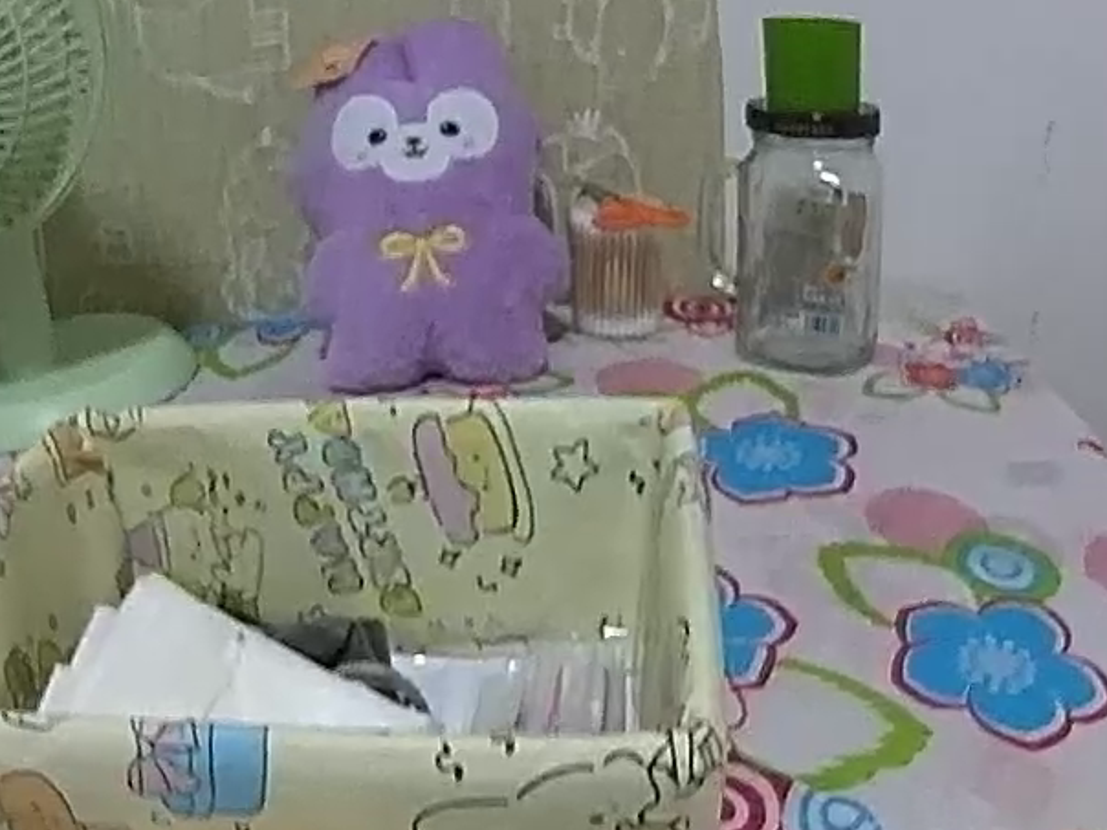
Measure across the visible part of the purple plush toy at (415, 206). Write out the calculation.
Physical size ≈ 12.9 cm
Opposite edges: (305, 218), (542, 194)
Size in the image = √((542 - 305)² + (218 - 194)²) = 238 px
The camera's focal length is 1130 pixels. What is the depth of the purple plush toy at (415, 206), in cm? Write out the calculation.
Distance = focal length · physical size / size in the image = 1130 · 12.9 / 238 = 61.2 cm
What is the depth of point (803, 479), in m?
0.471
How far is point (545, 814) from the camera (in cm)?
19.8
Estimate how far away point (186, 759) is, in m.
0.204
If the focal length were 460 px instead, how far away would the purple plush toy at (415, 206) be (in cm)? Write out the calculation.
Distance = focal length · physical size / size in the image = 460 · 12.9 / 238 = 24.9 cm
